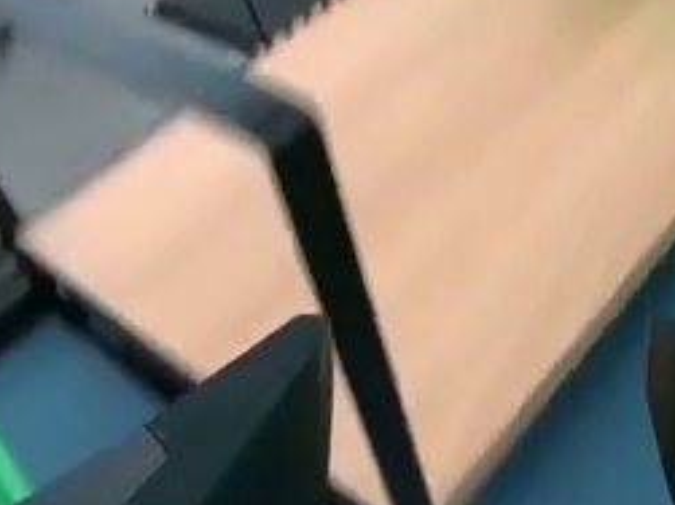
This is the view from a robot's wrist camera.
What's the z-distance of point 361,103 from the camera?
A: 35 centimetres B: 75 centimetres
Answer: A
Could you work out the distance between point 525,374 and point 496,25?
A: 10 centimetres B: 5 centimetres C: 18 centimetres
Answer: C
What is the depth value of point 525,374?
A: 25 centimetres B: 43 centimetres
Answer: A
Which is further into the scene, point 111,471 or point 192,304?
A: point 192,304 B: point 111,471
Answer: A
